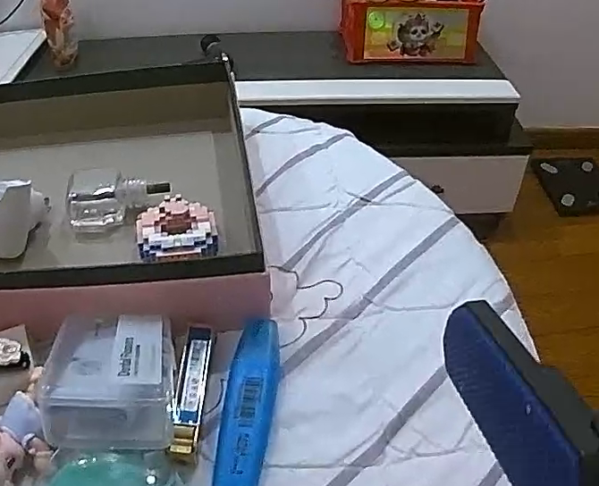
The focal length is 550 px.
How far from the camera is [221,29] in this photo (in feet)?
4.47

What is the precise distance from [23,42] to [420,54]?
1.01 meters

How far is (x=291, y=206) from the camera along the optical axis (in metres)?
0.39

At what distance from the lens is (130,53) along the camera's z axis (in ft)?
4.17

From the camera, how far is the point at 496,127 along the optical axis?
1217mm

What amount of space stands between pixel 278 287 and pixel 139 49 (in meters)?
1.14

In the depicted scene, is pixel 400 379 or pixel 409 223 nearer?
pixel 400 379

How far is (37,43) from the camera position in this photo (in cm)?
125.2

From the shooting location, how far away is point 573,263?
1322mm

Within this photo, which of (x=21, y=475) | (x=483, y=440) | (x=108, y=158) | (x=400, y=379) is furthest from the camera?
(x=108, y=158)

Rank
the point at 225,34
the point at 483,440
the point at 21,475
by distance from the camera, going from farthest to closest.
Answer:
the point at 225,34, the point at 483,440, the point at 21,475

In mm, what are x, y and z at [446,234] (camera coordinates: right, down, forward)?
(103, -4, 378)

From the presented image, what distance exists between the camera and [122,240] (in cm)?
36.2

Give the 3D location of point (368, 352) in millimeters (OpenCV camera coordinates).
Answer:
(40, 62, 307)

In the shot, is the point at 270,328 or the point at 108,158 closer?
the point at 270,328

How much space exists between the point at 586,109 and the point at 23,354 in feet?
5.92

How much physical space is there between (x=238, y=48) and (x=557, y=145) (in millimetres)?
1105

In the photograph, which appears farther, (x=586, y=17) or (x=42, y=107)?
(x=586, y=17)

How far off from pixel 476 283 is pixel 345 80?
910 millimetres

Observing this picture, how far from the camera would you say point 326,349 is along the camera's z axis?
1.014 feet

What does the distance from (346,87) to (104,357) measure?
1006 millimetres

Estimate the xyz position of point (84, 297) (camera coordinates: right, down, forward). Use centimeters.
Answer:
(-11.4, 3.2, 28.1)

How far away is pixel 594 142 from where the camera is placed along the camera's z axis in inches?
66.65
